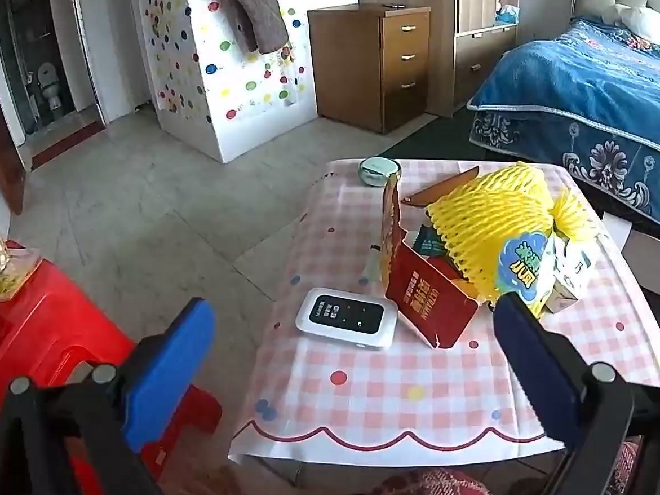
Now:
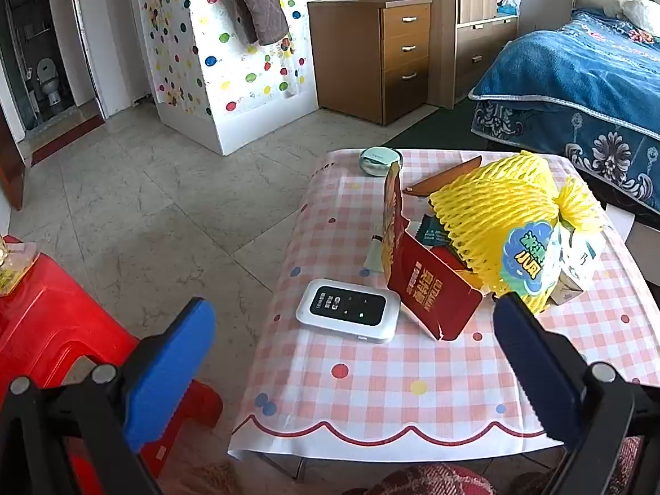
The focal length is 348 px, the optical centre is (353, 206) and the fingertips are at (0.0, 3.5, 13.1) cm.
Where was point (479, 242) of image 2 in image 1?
[475, 252]
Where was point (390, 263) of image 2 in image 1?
[388, 272]
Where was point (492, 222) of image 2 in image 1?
[488, 233]
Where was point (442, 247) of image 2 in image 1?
[439, 257]
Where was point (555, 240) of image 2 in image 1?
[550, 250]
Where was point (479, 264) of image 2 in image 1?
[475, 273]
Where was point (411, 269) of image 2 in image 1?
[409, 278]
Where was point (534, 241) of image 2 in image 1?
[528, 251]
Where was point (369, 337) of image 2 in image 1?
[367, 345]
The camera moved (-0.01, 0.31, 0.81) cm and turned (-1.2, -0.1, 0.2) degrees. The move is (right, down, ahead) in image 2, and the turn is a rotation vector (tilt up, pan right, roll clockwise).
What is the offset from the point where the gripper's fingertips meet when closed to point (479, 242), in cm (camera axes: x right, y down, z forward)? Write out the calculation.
Same point in image 1: (475, 252)
Lens distortion: small
With the camera's turn undone = (475, 252) rotated by (1.2, 0.1, -0.2) degrees = (476, 244)
Disparity in x = 476 - 479 = -3 px, too small to triangulate
Depth ≈ 29.3 cm
Right of the camera ≈ 11.2 cm
Down from the camera ≈ 3.2 cm
From the fingertips = (right, down, depth) - fingertips = (11.2, 3.2, 29.3) - (0.0, 3.5, 13.1) = (11.2, -0.3, 16.2) cm
Would closing now pinch that exact spot? no
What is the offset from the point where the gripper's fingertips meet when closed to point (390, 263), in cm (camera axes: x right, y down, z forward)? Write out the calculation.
Same point in image 1: (388, 272)
Lens distortion: small
With the camera's turn undone = (388, 272) rotated by (1.2, 0.1, -0.2) degrees = (389, 264)
Disparity in x = 389 - 390 = -1 px, too small to triangulate
Depth ≈ 34.0 cm
Right of the camera = (x - centre x) · depth / focal length = (390 - 353) · 34.0 / 348 = 3.6 cm
Down from the camera = (y - centre y) · depth / focal length = (263 - 206) · 34.0 / 348 = 5.6 cm
From the fingertips = (right, down, depth) - fingertips = (3.6, 5.6, 34.0) - (0.0, 3.5, 13.1) = (3.6, 2.1, 20.9) cm
Would closing now pinch that exact spot? no
